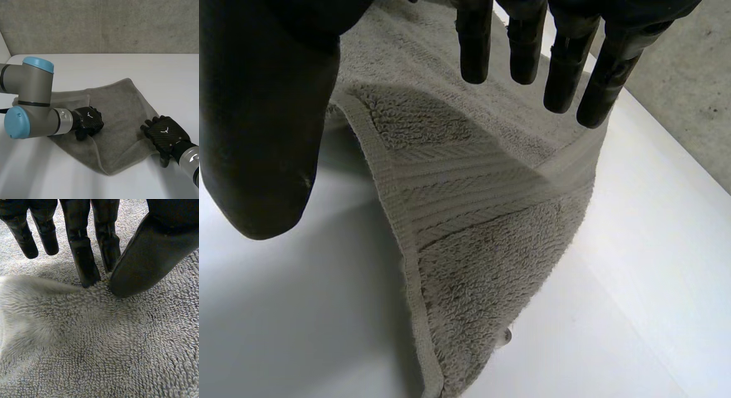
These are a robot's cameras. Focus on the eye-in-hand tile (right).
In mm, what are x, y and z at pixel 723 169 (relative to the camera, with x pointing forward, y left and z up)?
(597, -481, 50)

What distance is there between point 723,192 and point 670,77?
0.237 meters

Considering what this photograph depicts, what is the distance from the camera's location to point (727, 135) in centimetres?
58.2

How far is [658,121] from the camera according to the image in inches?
25.45

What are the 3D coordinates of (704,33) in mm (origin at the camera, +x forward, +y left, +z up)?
(573, -429, 288)

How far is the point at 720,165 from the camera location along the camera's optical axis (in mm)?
599

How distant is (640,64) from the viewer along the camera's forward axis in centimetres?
64.7

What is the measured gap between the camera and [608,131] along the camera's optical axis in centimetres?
45.5

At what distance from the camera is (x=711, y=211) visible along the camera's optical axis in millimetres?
477

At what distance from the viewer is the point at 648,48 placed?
2.078ft

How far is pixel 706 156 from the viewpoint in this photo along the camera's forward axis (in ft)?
1.999

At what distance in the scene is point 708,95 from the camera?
1.930 feet

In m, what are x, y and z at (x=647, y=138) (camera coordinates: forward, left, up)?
(0.529, -0.302, 0.094)
